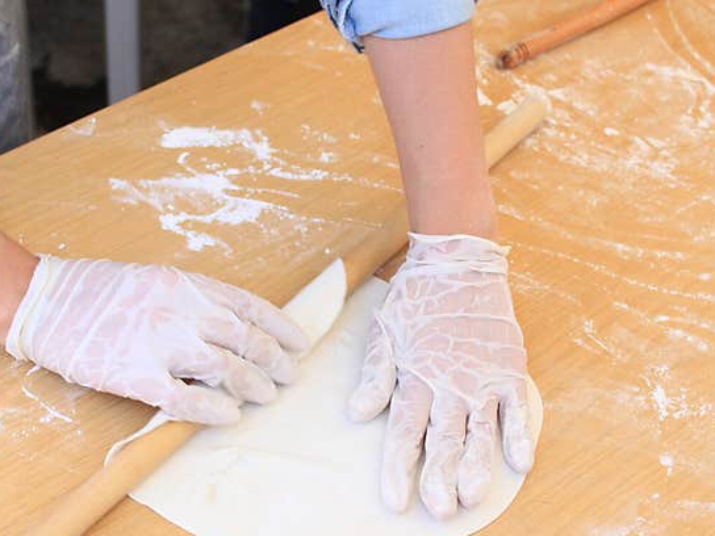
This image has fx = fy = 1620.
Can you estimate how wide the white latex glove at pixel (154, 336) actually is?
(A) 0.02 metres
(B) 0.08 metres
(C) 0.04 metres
B
